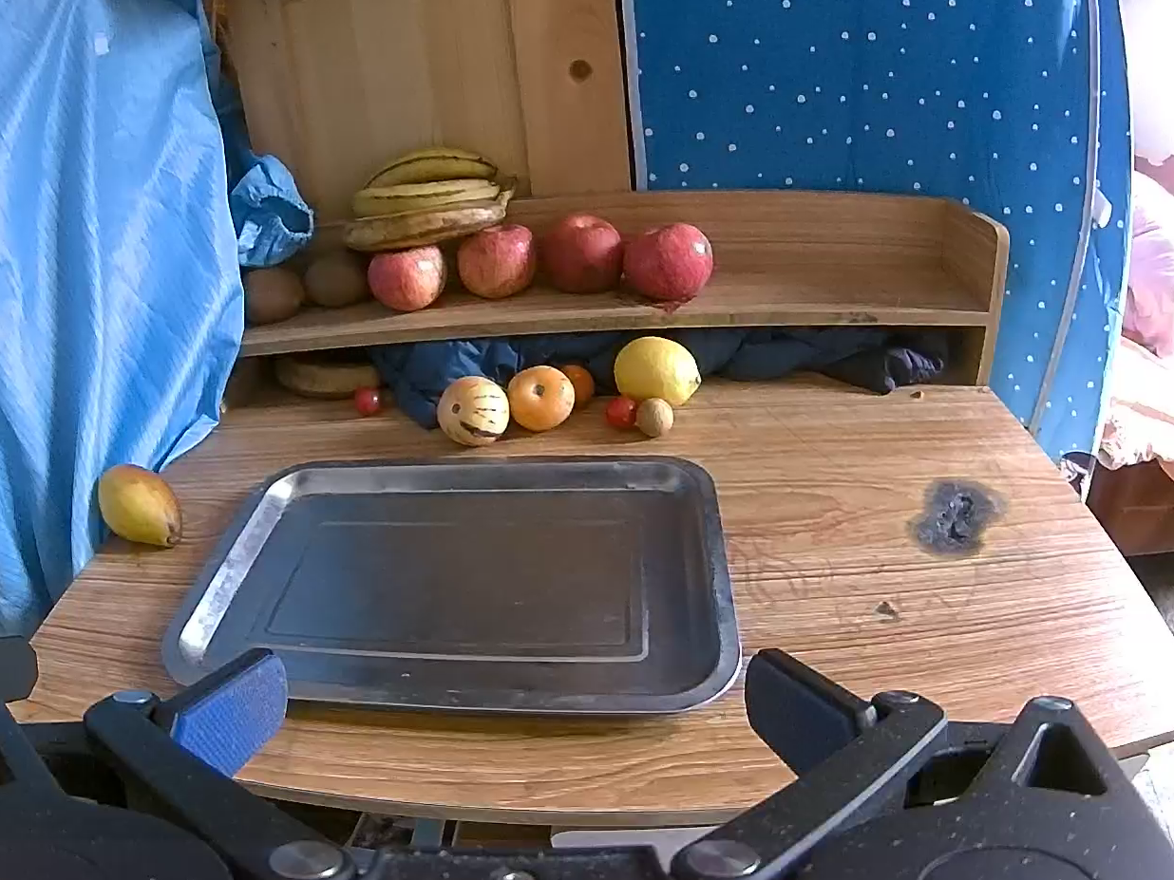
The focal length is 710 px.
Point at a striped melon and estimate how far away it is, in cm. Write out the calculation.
Position in the image: (472, 412)
Endpoints: (436, 411), (508, 411)
Span in the image = 508 - 436 = 72 px
Real span ≈ 5.3 cm
Depth = focal length * real span / span in the image = 710 * 5.3 / 72 = 52.3 cm
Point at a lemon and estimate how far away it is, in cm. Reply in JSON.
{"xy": [655, 369], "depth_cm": 50.3}
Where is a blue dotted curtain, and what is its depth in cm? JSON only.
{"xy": [869, 21], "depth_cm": 43.9}
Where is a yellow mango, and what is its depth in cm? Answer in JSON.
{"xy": [140, 505], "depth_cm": 43.5}
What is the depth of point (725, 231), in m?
0.573
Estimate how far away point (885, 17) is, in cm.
43.2
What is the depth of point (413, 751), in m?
0.306
